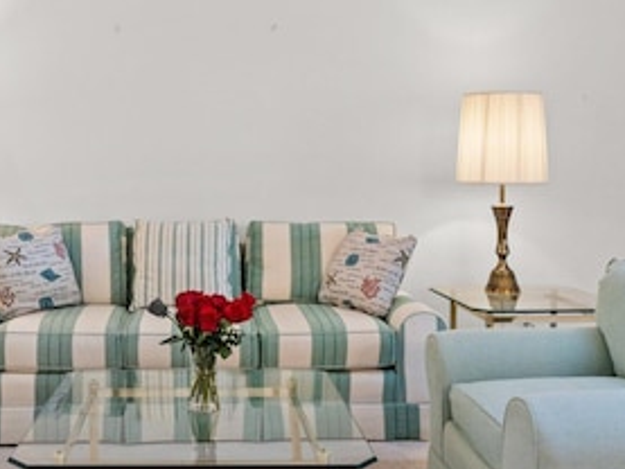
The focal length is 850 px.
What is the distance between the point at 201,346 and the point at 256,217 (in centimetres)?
190

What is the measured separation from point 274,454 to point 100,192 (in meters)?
2.39

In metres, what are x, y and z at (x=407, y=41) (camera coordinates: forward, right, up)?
(4.35, 0.47, 0.98)

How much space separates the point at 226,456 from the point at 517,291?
88.1 inches

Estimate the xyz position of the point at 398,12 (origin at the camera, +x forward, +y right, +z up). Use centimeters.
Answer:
(434, 42, 112)

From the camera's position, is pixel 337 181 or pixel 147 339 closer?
pixel 147 339

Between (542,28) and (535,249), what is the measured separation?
1.12 m

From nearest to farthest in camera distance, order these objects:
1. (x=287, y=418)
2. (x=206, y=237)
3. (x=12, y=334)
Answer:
(x=287, y=418) < (x=12, y=334) < (x=206, y=237)

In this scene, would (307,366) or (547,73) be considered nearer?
(307,366)

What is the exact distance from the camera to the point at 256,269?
12.8 ft

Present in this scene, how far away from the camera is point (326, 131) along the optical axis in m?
4.32

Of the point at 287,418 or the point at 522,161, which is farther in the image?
the point at 522,161

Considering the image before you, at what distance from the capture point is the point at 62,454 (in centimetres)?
209

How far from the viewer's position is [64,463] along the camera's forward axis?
2.03m

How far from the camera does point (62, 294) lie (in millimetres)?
3567

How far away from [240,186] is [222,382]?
1.64 metres

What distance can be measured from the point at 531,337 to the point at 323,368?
865mm

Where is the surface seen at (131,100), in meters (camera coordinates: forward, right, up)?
(4.18, -0.91, 0.68)

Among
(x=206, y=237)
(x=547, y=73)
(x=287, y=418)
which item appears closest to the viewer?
(x=287, y=418)

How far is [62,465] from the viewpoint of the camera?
202 cm

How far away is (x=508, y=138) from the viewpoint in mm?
3918

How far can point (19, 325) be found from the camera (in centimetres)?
325

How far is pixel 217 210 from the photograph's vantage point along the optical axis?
4278mm
